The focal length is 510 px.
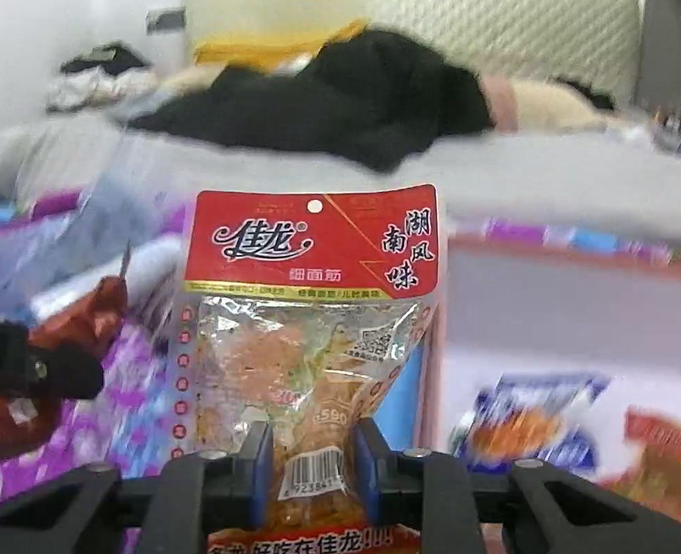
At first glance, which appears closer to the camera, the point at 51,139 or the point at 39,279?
the point at 39,279

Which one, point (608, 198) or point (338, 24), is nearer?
point (608, 198)

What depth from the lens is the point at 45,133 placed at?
77.9cm

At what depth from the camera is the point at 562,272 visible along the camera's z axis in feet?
1.43

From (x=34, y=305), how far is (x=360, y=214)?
413mm

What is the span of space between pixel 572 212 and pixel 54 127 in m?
0.86

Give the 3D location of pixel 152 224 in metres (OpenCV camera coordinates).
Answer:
(-0.221, -0.064, 0.577)

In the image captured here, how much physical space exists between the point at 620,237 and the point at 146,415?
64.4 cm

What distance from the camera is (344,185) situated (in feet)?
2.41

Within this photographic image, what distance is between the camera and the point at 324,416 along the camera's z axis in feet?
0.47

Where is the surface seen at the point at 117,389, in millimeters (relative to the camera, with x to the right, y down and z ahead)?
(-198, 98, 417)

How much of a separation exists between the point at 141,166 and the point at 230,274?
0.45m

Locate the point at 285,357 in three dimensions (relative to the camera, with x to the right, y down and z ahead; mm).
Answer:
(-17, 25, 156)

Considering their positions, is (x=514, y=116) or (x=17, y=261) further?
(x=514, y=116)

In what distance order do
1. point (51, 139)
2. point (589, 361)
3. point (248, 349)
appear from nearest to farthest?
point (248, 349) < point (589, 361) < point (51, 139)

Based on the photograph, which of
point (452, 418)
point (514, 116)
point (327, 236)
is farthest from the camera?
point (514, 116)

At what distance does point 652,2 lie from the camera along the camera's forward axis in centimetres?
158.5

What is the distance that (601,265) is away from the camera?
0.43m

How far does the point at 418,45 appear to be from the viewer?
0.96 m

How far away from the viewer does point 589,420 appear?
39.8 cm

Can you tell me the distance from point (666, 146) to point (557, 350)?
97.4cm

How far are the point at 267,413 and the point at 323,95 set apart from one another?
0.79 metres

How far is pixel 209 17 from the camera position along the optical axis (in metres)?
1.80
